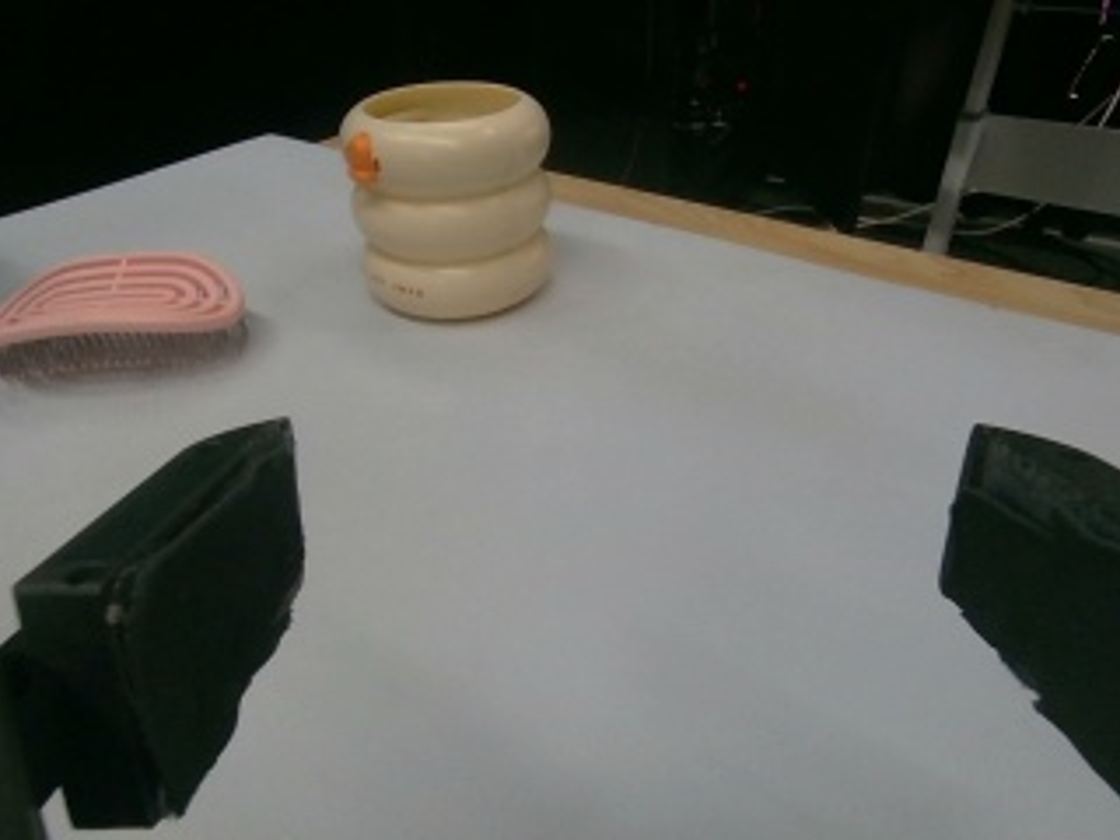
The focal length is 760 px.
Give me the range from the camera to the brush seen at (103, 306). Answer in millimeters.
350 millimeters

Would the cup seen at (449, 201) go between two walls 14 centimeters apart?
yes

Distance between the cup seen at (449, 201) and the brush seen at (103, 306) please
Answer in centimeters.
16.7 centimeters

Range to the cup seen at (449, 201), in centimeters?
35.3 centimeters

